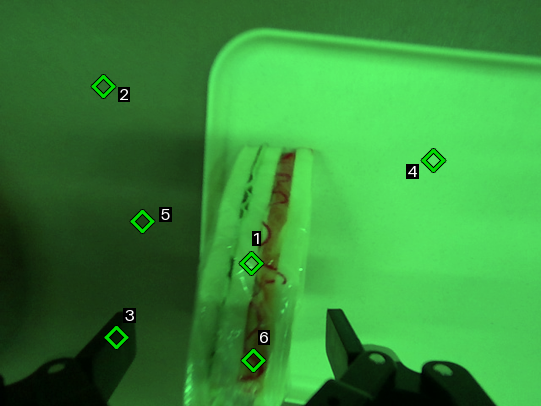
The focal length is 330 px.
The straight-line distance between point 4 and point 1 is 5.2 inches.
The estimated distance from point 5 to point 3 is 5.1 inches.
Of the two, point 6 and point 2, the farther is point 2.
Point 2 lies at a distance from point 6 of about 7.7 inches.
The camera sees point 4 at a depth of 8.1 inches.
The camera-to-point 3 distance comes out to 5.0 inches.
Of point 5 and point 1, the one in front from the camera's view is point 1.
